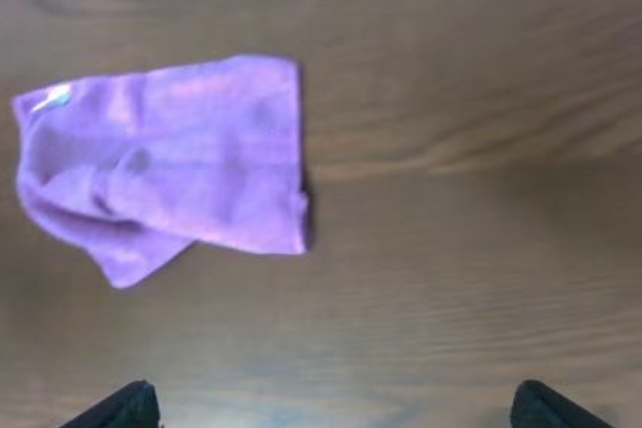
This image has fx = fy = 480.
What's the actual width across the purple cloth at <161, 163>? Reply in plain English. The purple cloth at <161, 163> has a width of 240 mm.
